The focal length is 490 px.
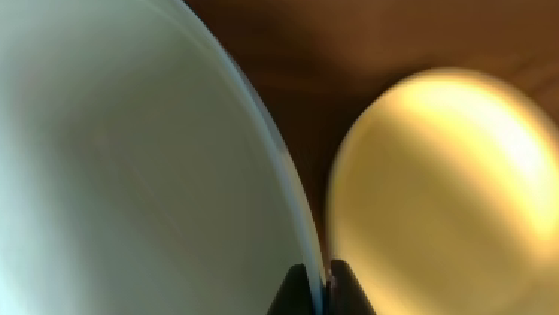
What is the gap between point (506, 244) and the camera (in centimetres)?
31.6

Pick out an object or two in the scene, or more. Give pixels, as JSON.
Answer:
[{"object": "mint plate", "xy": [60, 158]}]

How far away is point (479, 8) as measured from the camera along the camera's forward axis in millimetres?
365

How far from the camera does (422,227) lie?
0.996 ft

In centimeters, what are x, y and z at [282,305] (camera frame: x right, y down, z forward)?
(0.1, 2.3, 7.7)

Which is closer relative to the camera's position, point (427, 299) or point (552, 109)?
point (427, 299)

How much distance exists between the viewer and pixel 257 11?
1.036ft

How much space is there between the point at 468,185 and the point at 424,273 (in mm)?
68

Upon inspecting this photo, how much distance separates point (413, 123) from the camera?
0.313m

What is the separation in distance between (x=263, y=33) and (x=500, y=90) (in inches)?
7.20

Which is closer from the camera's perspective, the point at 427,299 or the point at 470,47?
the point at 427,299

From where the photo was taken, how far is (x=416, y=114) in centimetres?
31.3

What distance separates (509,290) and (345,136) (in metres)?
0.144

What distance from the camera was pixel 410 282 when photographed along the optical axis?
0.292 meters

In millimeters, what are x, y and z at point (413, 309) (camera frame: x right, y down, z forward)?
(80, 90, 288)

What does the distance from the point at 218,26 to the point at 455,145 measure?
17.6 centimetres

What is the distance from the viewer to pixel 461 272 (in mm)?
303
